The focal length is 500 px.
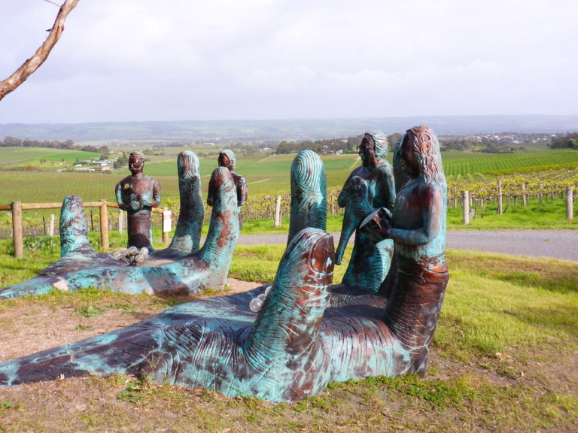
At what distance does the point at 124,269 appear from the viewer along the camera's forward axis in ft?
21.3

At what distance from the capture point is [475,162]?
196 ft

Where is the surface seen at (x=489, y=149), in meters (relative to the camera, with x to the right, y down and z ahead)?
(31.99, -10.78, 81.86)

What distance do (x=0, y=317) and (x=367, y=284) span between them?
4.03m

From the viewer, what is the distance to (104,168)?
205 ft

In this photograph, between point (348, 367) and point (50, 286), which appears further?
point (50, 286)

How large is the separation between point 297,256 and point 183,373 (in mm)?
1207

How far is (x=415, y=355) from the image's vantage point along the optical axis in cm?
401

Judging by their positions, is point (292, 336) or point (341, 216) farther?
point (341, 216)

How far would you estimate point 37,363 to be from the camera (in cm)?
350

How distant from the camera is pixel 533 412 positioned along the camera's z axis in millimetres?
3674

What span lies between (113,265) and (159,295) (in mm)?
769

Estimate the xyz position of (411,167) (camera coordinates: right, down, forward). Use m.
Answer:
(0.93, -0.38, 3.86)

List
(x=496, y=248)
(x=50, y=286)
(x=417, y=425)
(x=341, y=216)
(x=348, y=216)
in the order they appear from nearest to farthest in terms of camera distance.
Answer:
(x=417, y=425) → (x=348, y=216) → (x=50, y=286) → (x=496, y=248) → (x=341, y=216)

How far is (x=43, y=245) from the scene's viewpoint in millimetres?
11002

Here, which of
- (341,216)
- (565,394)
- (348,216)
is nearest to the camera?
(565,394)

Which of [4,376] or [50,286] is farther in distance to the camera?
[50,286]

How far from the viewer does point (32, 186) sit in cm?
4897

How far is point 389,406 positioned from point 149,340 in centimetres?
179

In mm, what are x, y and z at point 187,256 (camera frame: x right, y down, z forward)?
(-1443, 573, 7047)

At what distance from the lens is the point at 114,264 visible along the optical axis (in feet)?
22.2

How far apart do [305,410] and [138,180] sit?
5.42 metres

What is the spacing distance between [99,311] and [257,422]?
10.5ft
